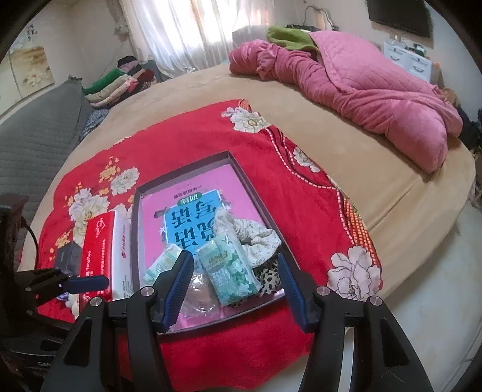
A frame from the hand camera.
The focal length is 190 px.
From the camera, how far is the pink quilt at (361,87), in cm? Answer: It's roughly 39.9 centimeters from the lens.
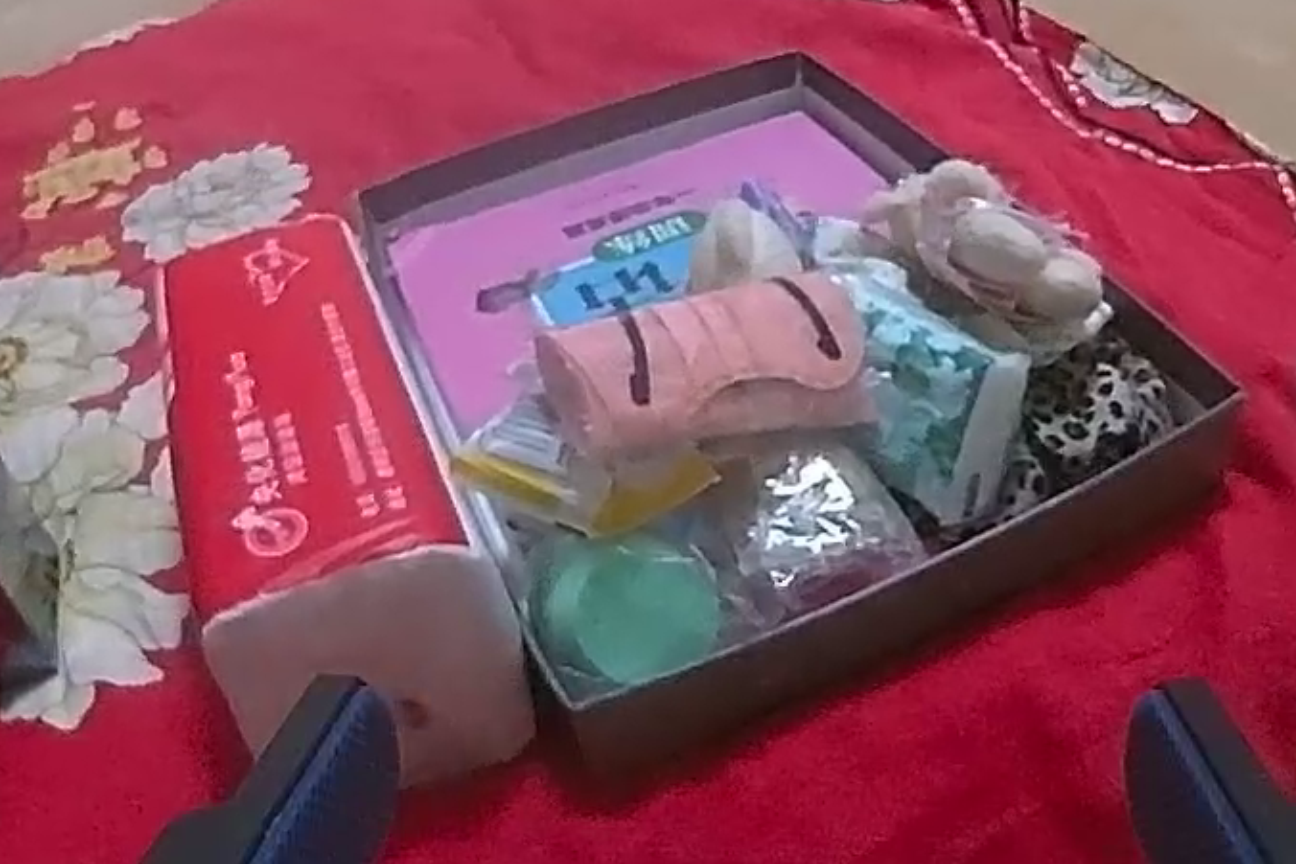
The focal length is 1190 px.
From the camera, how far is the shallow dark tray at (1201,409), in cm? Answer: It's roughly 36.9 centimeters from the lens.
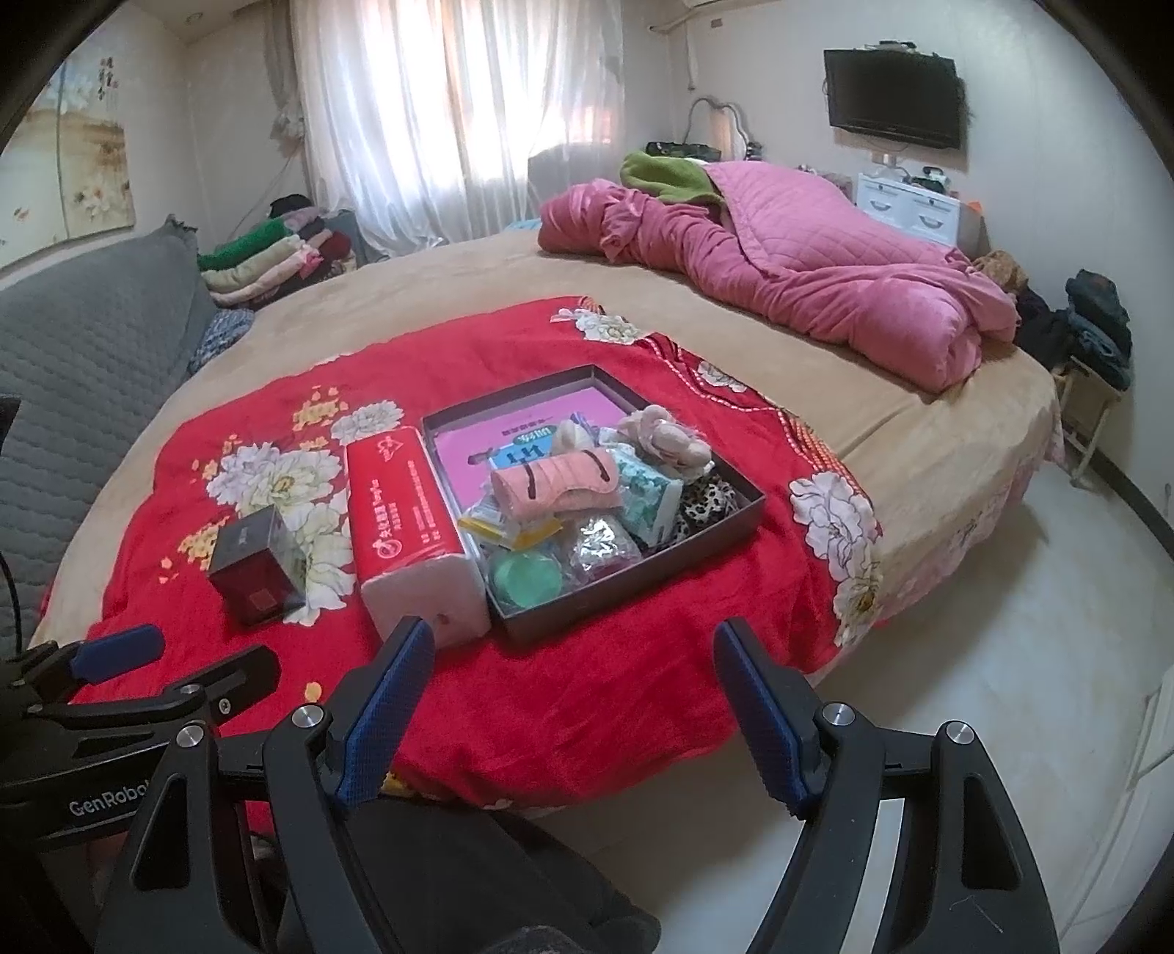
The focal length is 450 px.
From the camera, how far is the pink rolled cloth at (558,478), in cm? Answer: It's roughly 30.5 centimeters from the lens.
